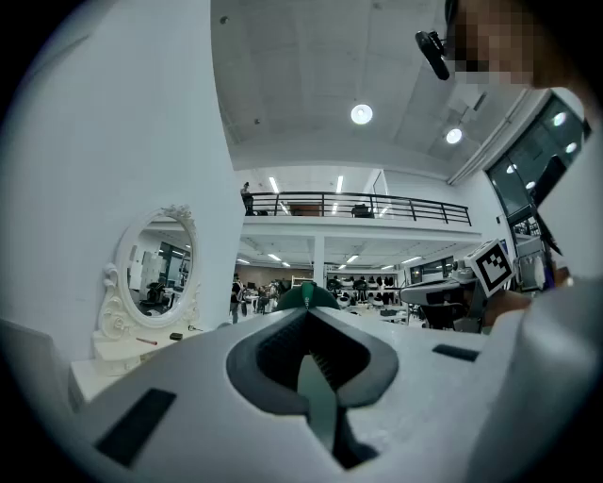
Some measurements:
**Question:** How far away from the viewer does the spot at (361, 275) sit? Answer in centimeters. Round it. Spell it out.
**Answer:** three hundred fifty-three centimetres

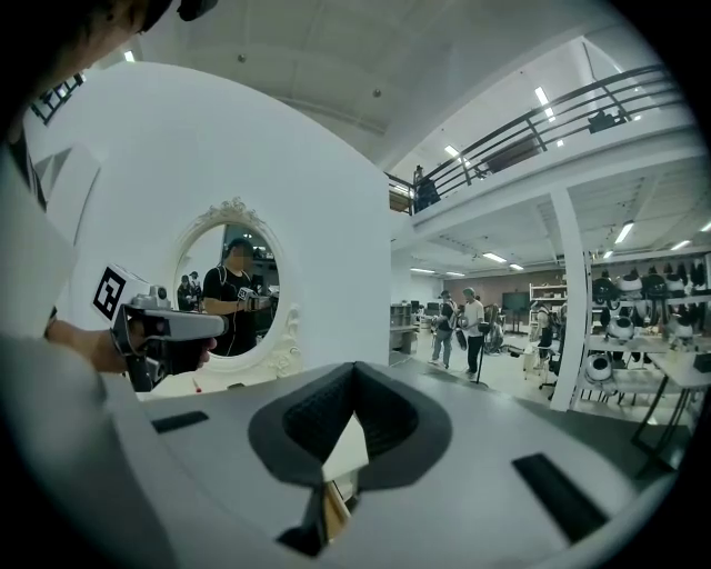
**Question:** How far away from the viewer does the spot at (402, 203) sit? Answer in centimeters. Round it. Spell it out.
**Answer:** three hundred forty-six centimetres

